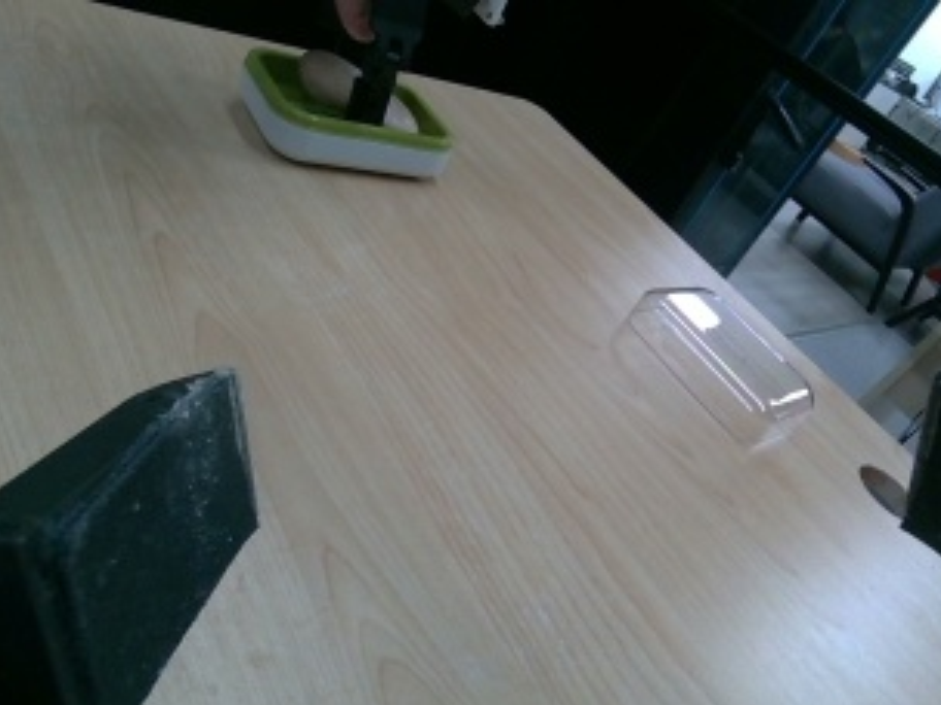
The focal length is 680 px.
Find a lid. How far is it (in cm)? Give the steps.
Location: (716, 363)
Edge pixels: (652, 292), (784, 423)
Size in the image = sqrt((784 - 652)**2 + (423 - 292)**2) = 186 px
Actual size ~ 12.8 cm
Distance from the camera = focal length * actual size / size in the image = 680 * 12.8 / 186 = 46.8 cm
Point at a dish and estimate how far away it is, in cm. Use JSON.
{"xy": [345, 131], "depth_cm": 42.3}
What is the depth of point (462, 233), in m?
0.462
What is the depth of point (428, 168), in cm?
47.7
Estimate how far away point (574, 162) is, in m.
0.678
